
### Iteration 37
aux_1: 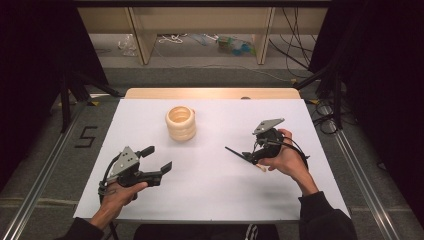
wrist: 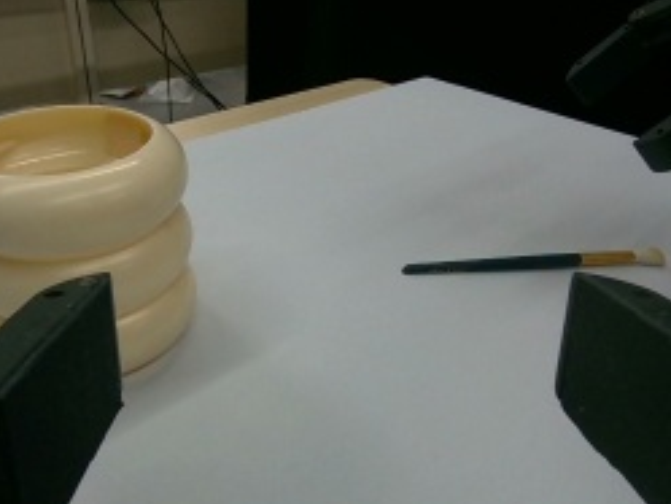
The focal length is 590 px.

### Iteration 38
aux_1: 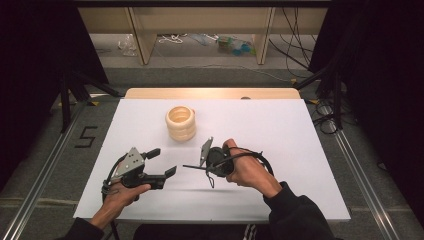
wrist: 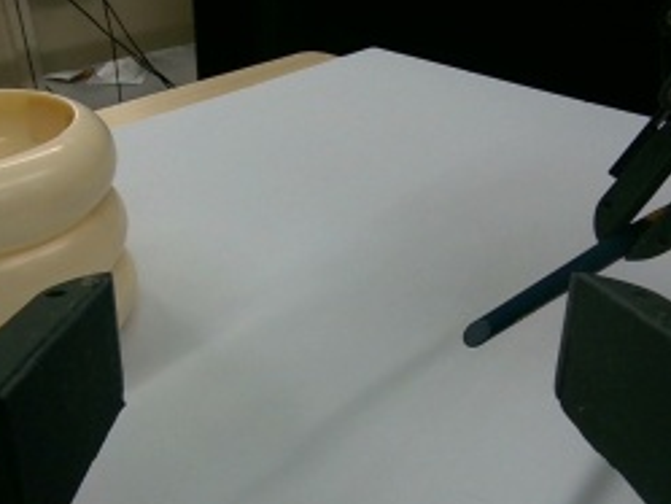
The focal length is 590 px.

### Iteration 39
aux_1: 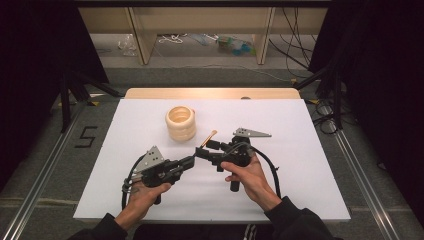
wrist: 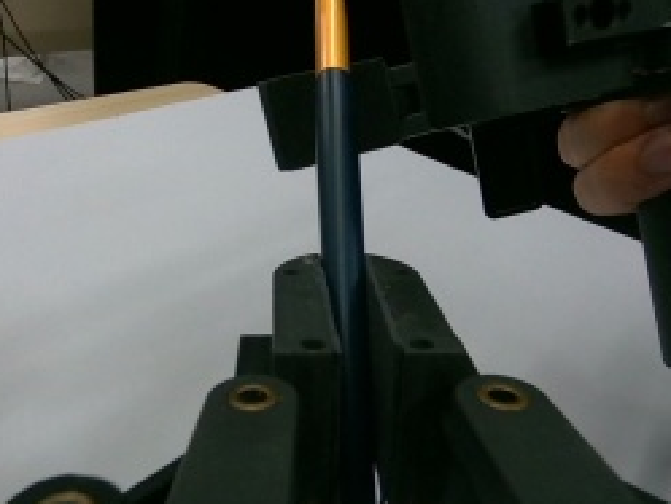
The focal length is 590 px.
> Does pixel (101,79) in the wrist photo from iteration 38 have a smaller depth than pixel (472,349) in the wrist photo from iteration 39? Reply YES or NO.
NO.
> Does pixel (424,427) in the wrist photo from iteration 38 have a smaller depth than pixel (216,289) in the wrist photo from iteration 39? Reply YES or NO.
YES.
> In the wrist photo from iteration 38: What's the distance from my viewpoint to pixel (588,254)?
20 centimetres.
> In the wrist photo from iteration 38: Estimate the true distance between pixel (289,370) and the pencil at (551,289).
12 centimetres.
